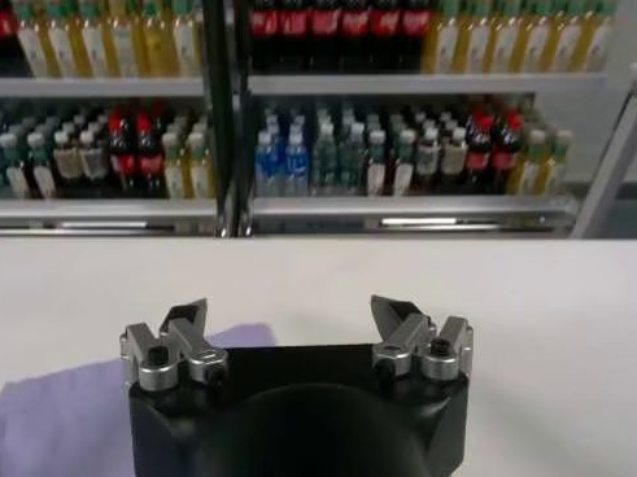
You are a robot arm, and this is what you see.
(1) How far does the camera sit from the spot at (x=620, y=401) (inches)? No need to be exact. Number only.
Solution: 10
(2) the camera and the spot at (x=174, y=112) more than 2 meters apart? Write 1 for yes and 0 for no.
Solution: 0
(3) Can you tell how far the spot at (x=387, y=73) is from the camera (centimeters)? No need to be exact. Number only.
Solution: 106
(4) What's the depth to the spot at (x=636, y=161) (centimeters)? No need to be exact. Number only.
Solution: 195
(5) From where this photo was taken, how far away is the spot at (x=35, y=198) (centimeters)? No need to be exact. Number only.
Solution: 116
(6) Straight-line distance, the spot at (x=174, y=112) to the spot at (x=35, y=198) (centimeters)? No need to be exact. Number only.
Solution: 46
